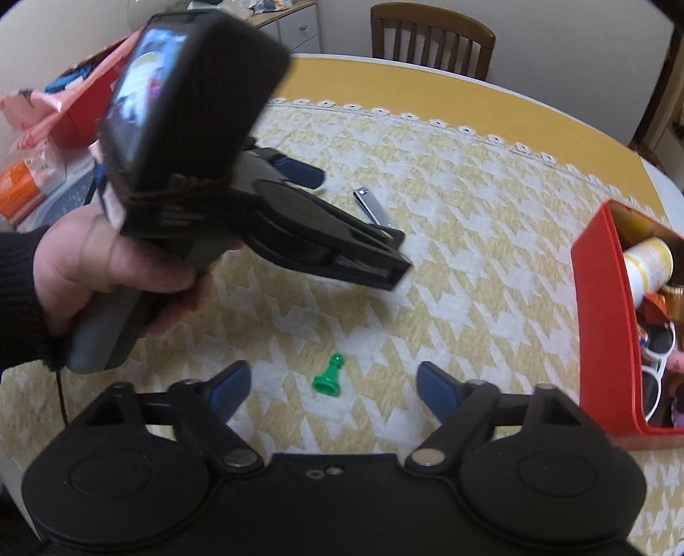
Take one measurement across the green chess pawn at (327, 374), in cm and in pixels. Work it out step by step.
Real size ≈ 2.3 cm
Endpoints: (325, 395), (329, 357)
Size in the image = √((329 − 325)² + (395 − 357)²) = 38 px
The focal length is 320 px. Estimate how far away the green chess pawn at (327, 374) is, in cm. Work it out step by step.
Distance = focal length × real size / size in the image = 320 × 2.3 / 38 = 19.4 cm
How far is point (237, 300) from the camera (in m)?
0.22
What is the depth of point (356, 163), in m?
0.28
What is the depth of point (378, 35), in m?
0.83
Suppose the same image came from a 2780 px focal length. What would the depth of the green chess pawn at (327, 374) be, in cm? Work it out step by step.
Distance = focal length × real size / size in the image = 2780 × 2.3 / 38 = 168.3 cm
